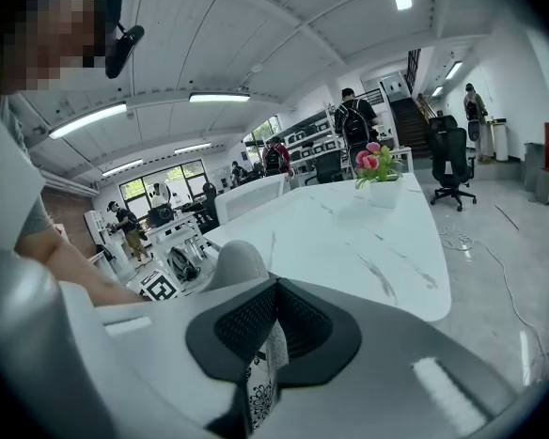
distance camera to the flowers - 0.26 m
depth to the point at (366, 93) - 5.05 m
